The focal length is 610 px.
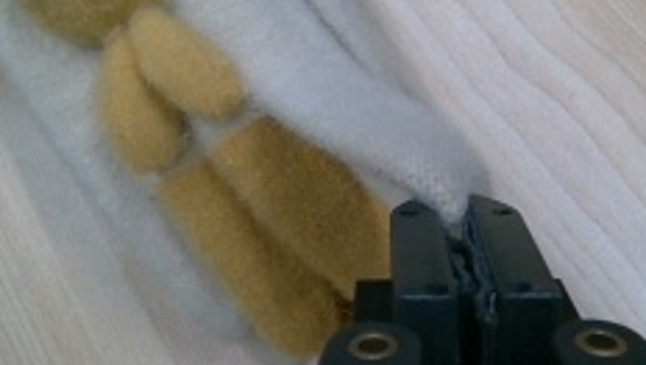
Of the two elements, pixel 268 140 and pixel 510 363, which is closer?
pixel 510 363

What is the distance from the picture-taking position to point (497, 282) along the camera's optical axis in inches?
3.04

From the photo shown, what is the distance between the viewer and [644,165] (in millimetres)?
190

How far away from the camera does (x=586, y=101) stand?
0.652 feet

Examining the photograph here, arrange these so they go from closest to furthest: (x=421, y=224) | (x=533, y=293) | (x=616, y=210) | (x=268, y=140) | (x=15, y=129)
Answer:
(x=533, y=293) → (x=421, y=224) → (x=268, y=140) → (x=616, y=210) → (x=15, y=129)

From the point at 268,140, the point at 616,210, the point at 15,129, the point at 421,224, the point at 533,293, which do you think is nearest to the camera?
the point at 533,293

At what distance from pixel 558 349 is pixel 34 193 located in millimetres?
188

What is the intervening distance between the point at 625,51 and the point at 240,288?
15.3 centimetres

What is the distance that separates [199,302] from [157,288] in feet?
0.064

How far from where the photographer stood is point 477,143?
19.8 centimetres

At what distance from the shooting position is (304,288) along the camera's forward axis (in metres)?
0.170

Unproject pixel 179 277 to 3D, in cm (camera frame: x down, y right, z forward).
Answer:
(2.8, -4.1, 18.2)

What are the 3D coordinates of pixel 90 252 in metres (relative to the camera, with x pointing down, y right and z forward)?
(0.022, -0.073, 0.201)

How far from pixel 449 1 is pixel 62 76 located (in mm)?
128

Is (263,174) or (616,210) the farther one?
(616,210)

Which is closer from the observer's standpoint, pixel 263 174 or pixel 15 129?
pixel 263 174

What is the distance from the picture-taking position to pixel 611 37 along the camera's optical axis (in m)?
0.205

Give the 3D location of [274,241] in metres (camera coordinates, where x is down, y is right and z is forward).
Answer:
(0.016, -0.012, 0.164)

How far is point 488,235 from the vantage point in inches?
3.54

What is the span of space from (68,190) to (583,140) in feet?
0.560

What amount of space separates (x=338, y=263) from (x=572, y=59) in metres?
0.113

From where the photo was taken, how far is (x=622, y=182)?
0.619ft

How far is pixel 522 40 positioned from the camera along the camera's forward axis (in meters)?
0.208
